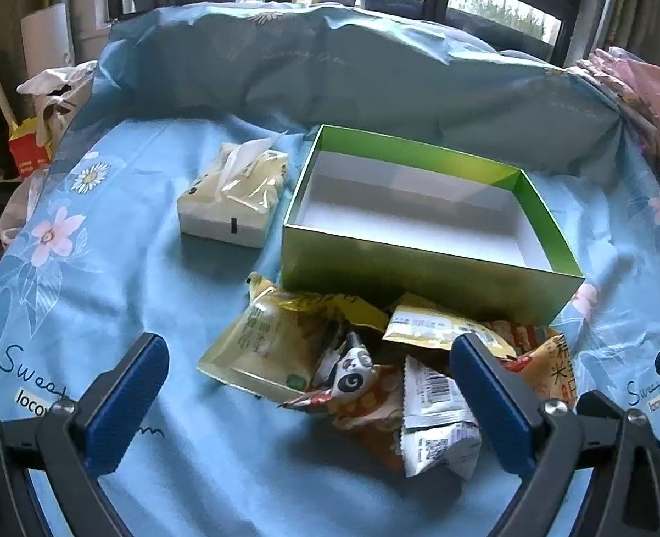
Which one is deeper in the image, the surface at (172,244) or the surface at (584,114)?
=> The surface at (584,114) lies farther out.
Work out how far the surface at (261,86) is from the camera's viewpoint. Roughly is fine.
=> 505 mm, roughly.
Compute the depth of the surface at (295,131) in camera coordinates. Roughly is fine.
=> I'd estimate 487 mm.
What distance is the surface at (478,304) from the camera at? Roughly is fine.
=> Around 278 mm.
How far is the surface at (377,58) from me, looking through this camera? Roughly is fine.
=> 499 mm, roughly.
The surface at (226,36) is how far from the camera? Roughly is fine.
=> That's 472 mm.
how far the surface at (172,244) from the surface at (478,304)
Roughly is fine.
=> They're about 292 mm apart.
